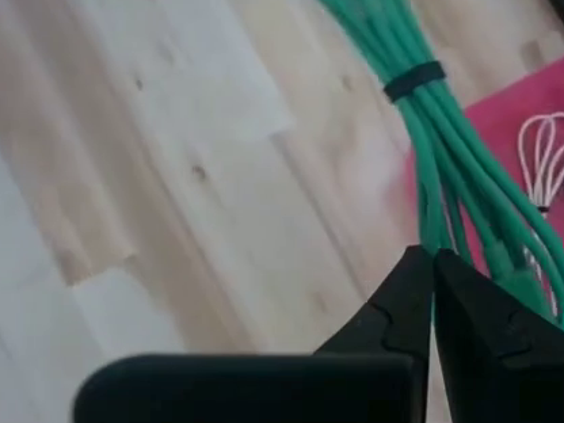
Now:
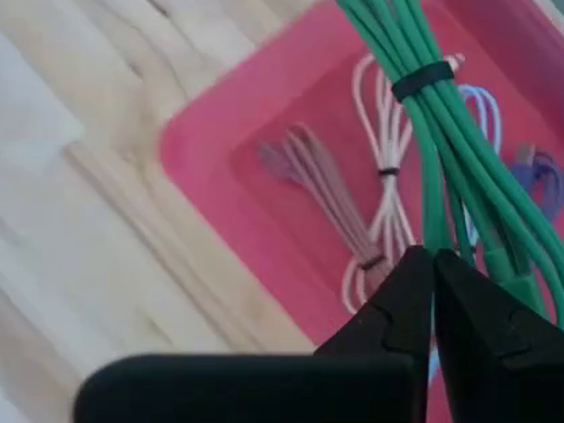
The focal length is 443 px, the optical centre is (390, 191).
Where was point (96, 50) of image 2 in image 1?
[319, 63]
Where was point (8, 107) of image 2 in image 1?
[238, 92]
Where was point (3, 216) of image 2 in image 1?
[213, 180]
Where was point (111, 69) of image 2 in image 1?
[327, 80]
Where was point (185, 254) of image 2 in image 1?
[359, 245]
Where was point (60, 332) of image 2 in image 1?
[239, 292]
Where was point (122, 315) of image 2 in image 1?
[296, 287]
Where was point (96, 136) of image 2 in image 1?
[305, 131]
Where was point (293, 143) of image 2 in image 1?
hidden
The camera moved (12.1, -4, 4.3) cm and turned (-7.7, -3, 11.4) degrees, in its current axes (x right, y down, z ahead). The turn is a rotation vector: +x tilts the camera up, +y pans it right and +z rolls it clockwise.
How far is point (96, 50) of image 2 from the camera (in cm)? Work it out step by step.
Same point in image 1: (319, 63)
Lens distortion: small
With the camera's turn undone = (319, 63) rotated by (7.7, 3, -11.4) degrees = (309, 13)
Disparity in x = 309 − 96 = 213 px
Pixels from centre = 309 − 390 = -81 px
Depth = (focal length × move right − pixels from centre × move ahead) / disparity = (443 × 12.1 − (-81) × 4.3) / 213 = (5360.3 − (-348.3)) / 213 = 5708.6 / 213 = 26.8 cm
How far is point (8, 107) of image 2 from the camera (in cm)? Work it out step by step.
Same point in image 1: (238, 92)
Lens distortion: small
With the camera's turn undone = (238, 92) rotated by (7.7, 3, -11.4) degrees = (236, 61)
Disparity in x = 236 − 8 = 228 px
Pixels from centre = 236 − 390 = -154 px
Depth = (focal length × move right − pixels from centre × move ahead) / disparity = (443 × 12.1 − (-154) × 4.3) / 228 = (5360.3 − (-662.2)) / 228 = 6022.5 / 228 = 26.4 cm
